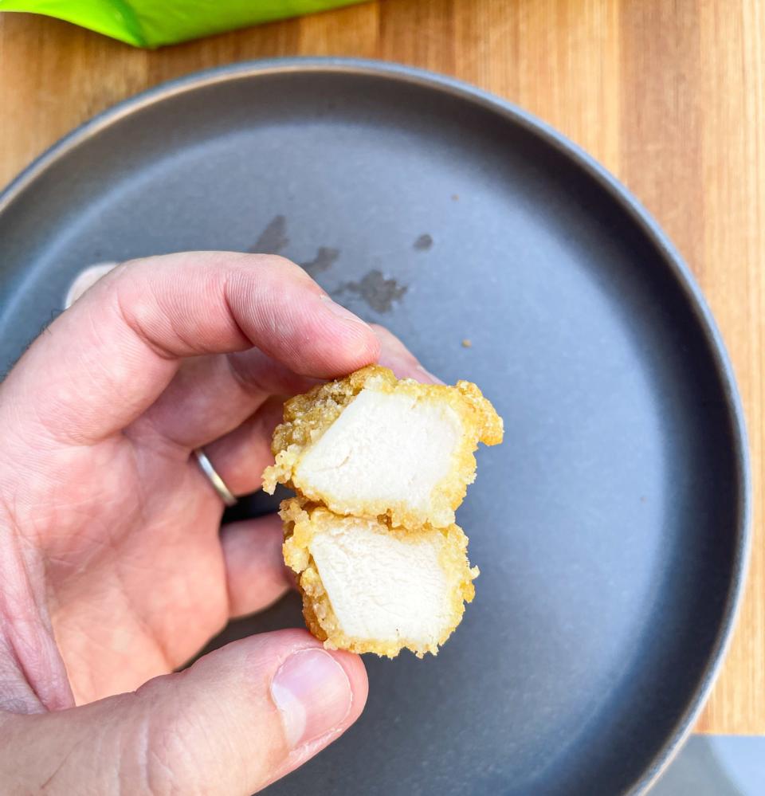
For the halved chicken nugget at pixel (382, 447) versus the silver ring on finger, closer to the camera is the halved chicken nugget.
Pixel (41, 218) is at a depth of 250 mm.
The image puts pixel (450, 566) at a depth of 194 mm.
In this image, the depth of pixel (359, 209) is roughly 253 mm.
The distance between the lens and pixel (262, 111) is 252 mm.
From the silver ring on finger at pixel (214, 478) to the halved chicken nugget at pixel (382, 447) it is 64 mm.
